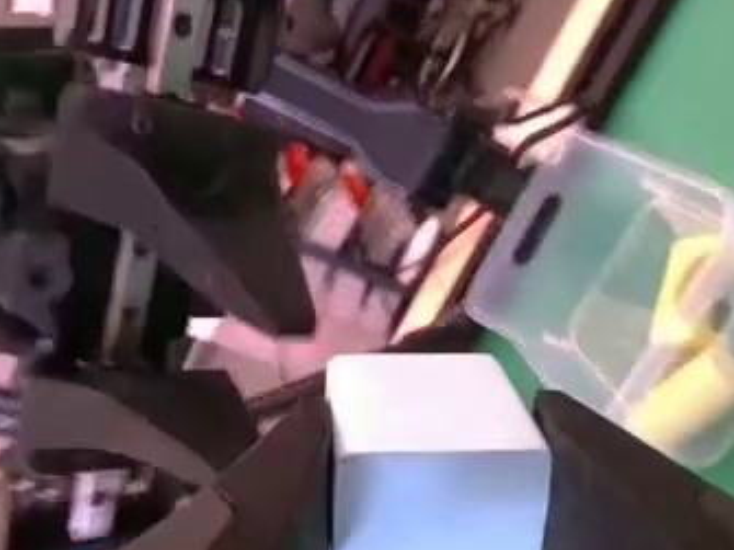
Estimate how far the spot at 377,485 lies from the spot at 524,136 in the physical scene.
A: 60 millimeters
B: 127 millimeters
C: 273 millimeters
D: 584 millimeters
D
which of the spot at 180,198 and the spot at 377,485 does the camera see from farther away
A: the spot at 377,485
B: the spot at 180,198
B
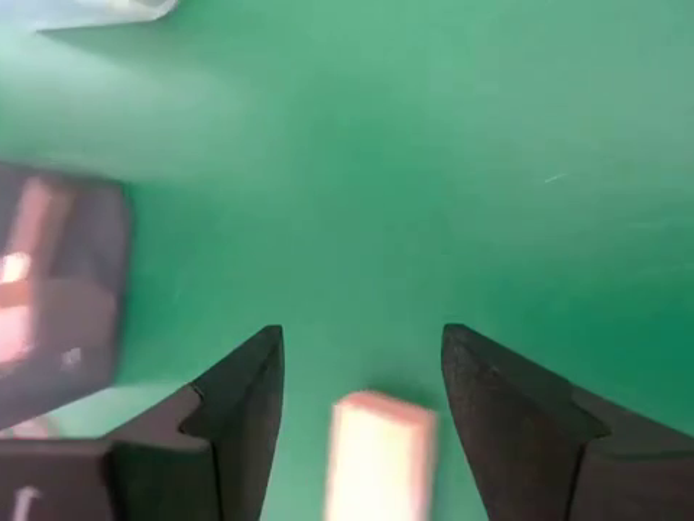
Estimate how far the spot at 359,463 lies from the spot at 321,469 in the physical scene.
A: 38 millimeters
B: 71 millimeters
A
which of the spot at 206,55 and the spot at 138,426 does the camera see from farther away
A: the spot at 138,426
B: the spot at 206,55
B
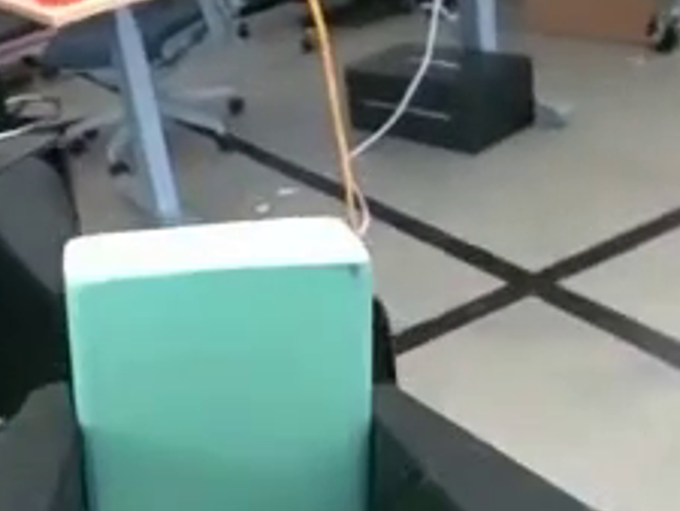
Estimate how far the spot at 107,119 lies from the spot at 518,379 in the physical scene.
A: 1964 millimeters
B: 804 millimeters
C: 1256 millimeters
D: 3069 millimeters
A
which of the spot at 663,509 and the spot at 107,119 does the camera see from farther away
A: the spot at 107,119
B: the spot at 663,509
A
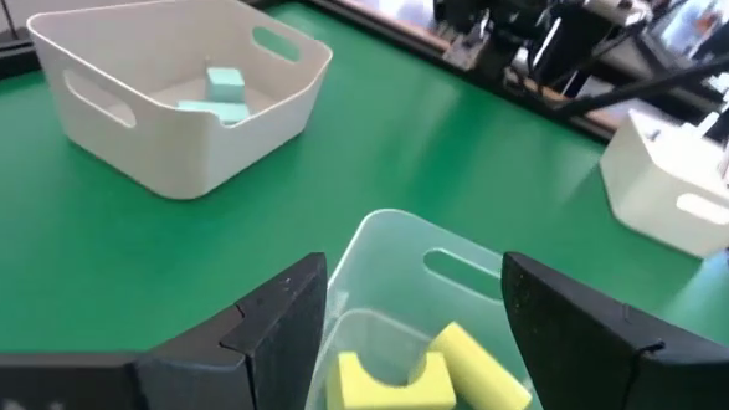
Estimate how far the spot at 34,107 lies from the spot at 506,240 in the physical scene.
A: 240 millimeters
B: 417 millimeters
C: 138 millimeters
B
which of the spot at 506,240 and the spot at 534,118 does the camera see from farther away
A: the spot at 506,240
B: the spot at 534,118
B
